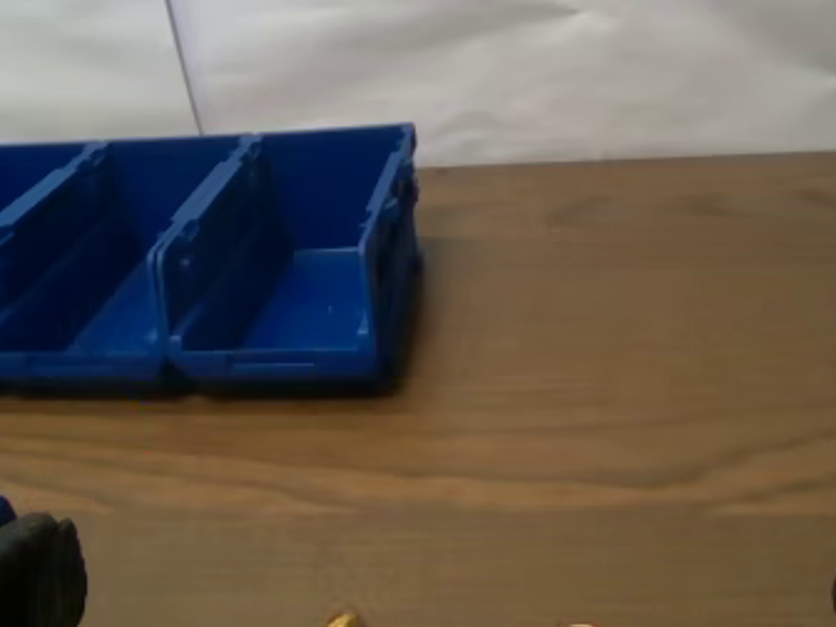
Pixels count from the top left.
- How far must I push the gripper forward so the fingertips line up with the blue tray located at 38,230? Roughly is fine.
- 308 mm in the pointing direction.
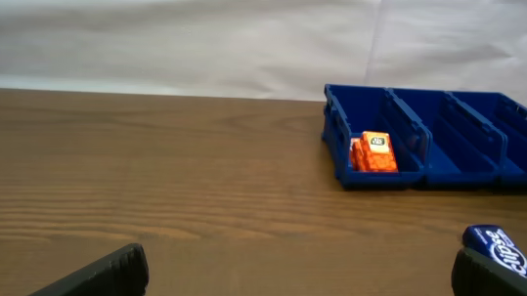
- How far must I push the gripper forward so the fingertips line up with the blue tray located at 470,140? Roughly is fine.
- 338 mm in the pointing direction.
